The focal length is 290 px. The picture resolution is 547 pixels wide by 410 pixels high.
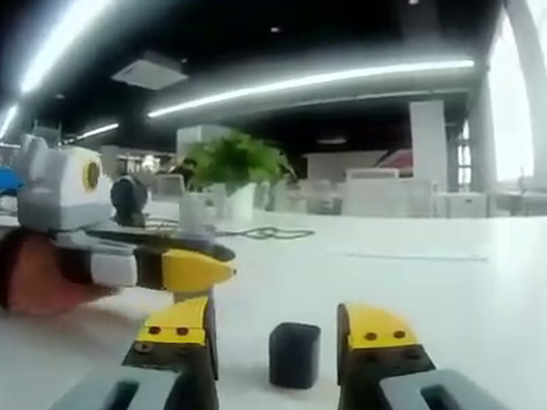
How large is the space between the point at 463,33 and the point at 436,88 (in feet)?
4.79

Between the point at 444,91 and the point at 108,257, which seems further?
the point at 444,91

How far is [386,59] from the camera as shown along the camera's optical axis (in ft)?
10.60

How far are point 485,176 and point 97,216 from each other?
14.873 feet

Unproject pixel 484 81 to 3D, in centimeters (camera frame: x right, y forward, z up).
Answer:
(304.0, 310.4, 167.1)

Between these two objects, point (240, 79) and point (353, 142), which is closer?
point (240, 79)

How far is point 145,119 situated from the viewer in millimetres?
4772

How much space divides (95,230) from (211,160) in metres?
0.73

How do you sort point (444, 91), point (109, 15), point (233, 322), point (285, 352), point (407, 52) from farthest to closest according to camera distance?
point (444, 91) → point (407, 52) → point (109, 15) → point (233, 322) → point (285, 352)

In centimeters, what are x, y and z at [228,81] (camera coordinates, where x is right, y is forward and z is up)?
(-69.6, 402.8, 181.6)

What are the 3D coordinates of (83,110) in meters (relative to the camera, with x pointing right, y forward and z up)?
(-3.639, 4.454, 1.635)

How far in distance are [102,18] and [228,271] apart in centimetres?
338.4

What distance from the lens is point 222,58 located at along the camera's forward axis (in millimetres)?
3364

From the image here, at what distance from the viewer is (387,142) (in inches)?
181.92

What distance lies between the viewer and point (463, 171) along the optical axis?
429.2 centimetres

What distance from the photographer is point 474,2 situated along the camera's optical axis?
184.7cm

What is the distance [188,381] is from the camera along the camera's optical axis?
0.06 metres

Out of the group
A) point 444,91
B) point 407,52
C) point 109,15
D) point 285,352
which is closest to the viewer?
point 285,352

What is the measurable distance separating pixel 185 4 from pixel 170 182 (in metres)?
2.11

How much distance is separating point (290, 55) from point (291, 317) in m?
3.63

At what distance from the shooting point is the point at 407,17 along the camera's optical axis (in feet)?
7.65

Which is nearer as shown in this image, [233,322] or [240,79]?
[233,322]

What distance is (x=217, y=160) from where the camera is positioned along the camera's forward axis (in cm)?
91.8
